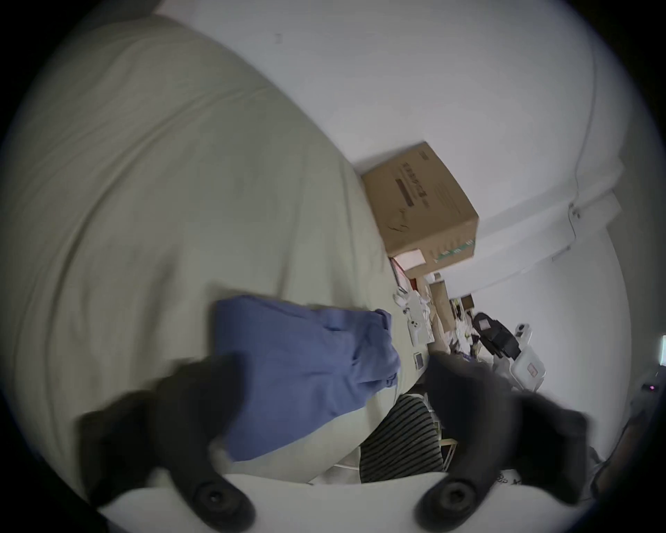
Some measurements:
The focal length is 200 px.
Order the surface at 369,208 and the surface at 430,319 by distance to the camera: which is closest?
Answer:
The surface at 369,208
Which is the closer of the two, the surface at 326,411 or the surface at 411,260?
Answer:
The surface at 326,411
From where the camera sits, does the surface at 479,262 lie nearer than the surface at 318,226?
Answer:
No
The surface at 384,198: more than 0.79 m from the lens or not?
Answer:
Yes
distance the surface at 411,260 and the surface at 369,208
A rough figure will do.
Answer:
About 0.37 m
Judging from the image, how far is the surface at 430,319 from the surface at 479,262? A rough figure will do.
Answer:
About 2.10 m
